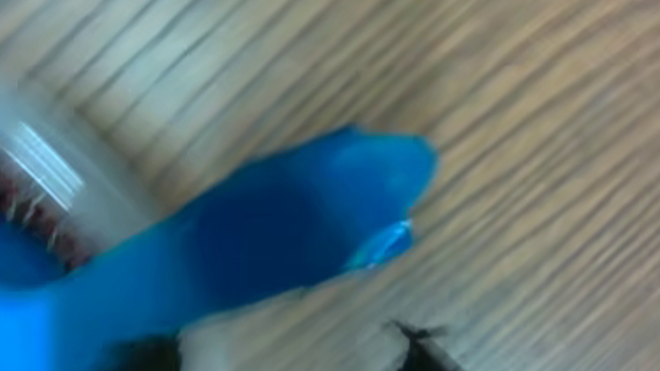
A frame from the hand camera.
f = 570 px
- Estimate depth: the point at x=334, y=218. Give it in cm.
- 10.8 centimeters.
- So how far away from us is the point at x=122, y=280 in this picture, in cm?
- 10.5 centimeters.
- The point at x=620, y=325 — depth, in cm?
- 21.3 centimeters.
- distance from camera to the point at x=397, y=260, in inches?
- 7.7 inches.
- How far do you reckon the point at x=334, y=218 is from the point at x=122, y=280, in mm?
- 41 millimeters.
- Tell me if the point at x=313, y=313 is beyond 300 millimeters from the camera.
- No.
